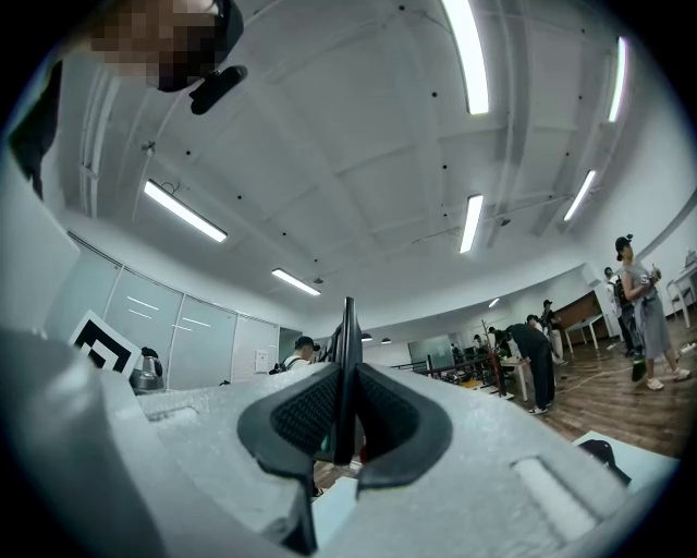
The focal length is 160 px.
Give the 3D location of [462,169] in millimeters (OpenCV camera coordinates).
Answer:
(1702, -1697, 1926)

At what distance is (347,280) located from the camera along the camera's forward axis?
467.2cm

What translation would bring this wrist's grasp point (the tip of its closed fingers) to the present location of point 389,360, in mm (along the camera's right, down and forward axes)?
(1771, 3574, 6831)

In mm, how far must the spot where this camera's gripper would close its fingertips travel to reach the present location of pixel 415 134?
2542

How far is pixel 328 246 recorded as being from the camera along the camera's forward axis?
135.25 inches

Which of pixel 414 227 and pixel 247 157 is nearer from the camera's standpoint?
pixel 247 157

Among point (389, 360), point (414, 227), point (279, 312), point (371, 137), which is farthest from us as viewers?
point (389, 360)

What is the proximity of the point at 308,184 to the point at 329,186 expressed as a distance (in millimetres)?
309

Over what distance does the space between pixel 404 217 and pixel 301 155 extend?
200.7cm

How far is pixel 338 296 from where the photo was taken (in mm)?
4633

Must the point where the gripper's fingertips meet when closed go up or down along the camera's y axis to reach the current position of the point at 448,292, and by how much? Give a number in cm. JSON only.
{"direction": "down", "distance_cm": 22.3}

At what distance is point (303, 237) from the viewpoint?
3111 millimetres

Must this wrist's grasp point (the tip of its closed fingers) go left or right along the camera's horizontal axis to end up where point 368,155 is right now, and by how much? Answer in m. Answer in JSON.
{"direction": "right", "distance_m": 0.246}

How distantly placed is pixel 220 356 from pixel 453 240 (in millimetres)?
5238

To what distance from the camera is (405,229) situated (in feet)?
10.210

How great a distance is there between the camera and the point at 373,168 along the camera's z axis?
6.640ft

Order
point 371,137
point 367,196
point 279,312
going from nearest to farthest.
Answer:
point 371,137
point 367,196
point 279,312

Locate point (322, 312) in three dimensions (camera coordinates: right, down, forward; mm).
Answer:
(-800, 912, 4633)

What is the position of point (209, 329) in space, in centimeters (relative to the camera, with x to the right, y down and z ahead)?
(-238.7, 83.0, 220.8)

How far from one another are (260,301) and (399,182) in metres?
3.585

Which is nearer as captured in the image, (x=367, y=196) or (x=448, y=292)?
(x=367, y=196)

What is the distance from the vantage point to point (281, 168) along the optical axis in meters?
1.897

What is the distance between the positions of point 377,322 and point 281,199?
10.815 ft

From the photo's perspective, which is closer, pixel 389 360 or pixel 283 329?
pixel 283 329

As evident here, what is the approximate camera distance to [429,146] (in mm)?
1702

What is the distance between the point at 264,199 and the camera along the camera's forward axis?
2.284 metres

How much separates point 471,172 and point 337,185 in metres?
2.129
